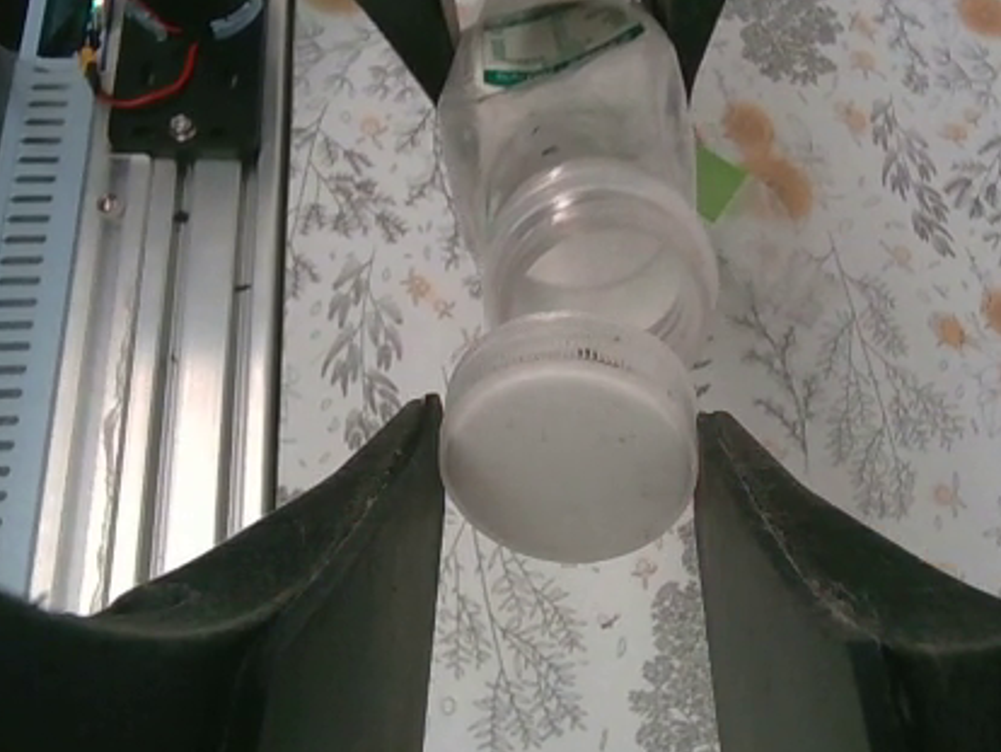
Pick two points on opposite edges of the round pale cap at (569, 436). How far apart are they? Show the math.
Actual span ≈ 3.9 cm
Opposite edges: (569, 313), (569, 562)
Span in pixels = 562 − 313 = 249 px
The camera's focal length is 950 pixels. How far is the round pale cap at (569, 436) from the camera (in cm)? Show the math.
Distance = focal length × actual span ÷ span in pixels = 950 × 3.9 ÷ 249 = 14.9 cm
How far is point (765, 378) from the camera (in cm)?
46.8
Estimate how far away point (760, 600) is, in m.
0.098
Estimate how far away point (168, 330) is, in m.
0.432
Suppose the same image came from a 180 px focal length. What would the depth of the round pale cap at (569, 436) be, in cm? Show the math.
Distance = focal length × actual span ÷ span in pixels = 180 × 3.9 ÷ 249 = 2.8 cm
